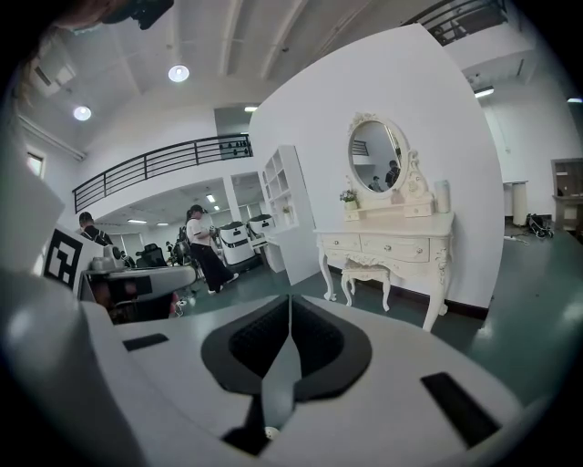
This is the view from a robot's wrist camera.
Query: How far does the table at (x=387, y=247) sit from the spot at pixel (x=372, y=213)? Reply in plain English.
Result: They're about 50 cm apart.
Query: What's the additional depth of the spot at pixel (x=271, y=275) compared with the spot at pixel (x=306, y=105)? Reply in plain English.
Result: Something like 107 cm.
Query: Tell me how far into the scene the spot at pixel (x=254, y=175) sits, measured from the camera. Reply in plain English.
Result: Roughly 414 cm.
